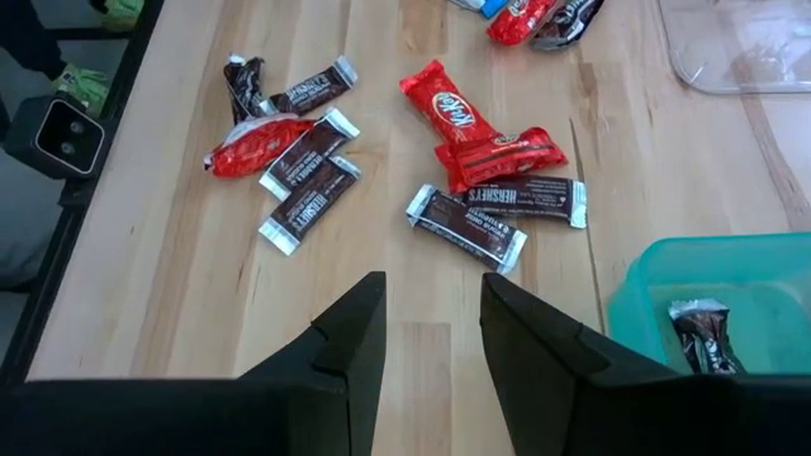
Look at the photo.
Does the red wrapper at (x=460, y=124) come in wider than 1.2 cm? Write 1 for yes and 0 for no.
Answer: 1
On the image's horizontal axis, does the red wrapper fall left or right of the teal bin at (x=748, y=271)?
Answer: left
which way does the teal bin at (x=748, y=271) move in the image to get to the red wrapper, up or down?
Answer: up
